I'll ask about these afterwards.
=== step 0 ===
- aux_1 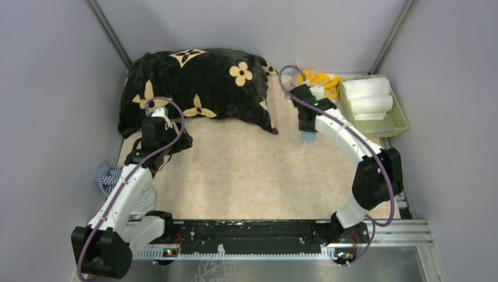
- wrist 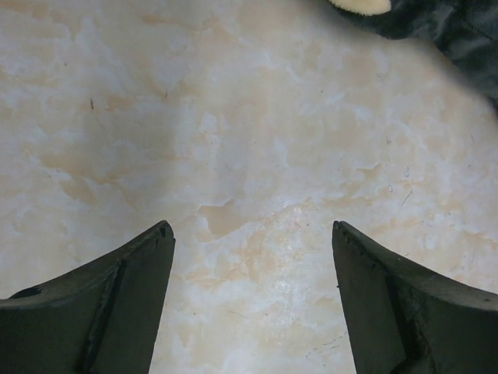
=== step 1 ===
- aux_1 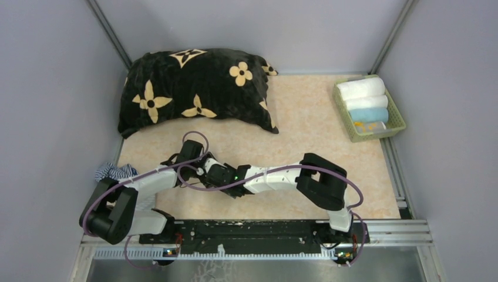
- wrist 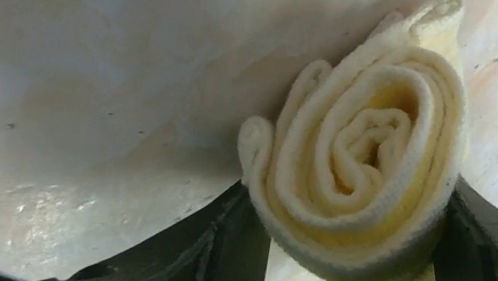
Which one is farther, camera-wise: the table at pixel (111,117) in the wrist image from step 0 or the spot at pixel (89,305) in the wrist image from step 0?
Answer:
table at pixel (111,117) in the wrist image from step 0
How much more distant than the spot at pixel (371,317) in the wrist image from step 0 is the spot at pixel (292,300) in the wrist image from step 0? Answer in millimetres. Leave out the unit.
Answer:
200
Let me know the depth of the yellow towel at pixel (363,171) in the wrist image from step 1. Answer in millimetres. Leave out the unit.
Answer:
112
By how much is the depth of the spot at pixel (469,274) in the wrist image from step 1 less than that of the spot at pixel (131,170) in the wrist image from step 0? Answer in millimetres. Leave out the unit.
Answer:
165
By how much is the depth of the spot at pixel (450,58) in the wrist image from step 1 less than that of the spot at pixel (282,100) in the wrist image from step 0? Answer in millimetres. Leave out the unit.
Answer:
150
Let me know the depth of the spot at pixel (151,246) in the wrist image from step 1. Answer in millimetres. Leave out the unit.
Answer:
92
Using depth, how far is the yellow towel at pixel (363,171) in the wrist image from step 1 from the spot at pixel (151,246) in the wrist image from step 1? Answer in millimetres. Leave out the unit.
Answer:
49
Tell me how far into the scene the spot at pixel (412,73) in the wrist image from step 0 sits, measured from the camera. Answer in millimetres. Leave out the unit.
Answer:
328
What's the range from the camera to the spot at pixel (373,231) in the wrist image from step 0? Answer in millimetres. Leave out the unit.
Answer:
320
